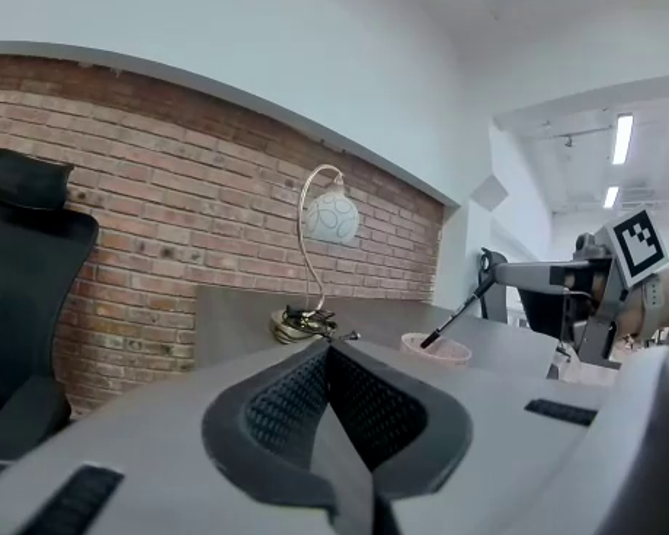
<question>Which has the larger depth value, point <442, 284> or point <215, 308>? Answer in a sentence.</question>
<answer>I think point <442, 284>.</answer>
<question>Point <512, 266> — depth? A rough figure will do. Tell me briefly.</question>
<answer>Around 206 mm.</answer>
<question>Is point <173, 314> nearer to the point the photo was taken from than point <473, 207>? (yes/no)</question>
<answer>yes</answer>
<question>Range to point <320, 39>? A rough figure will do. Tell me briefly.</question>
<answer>Somewhere near 649 mm.</answer>
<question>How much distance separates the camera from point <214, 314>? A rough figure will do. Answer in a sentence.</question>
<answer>I'd estimate 484 mm.</answer>
